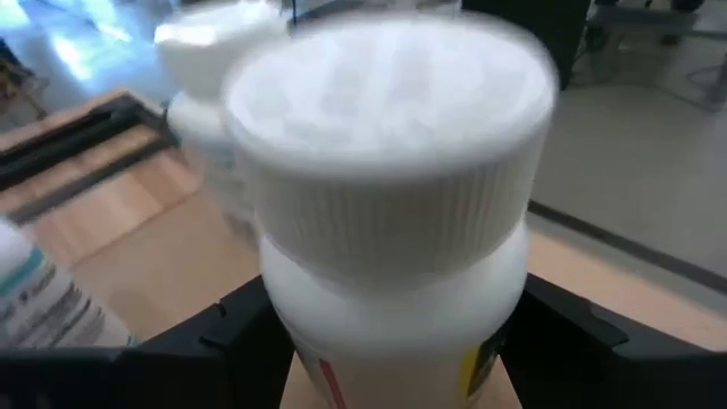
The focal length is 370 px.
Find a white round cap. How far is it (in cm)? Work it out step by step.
Location: (390, 109)
Endpoints: (237, 141), (541, 146)
Apparent size = sqrt((541 - 237)^2 + (146 - 141)^2) = 304 px
True size: about 4.0 cm
Distance = focal length * true size / apparent size = 370 * 4.0 / 304 = 4.9 cm
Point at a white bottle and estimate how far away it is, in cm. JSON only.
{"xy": [51, 316], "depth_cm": 9.2}
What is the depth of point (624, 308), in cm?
11.7
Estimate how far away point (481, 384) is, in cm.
8.1
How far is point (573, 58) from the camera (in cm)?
197.3
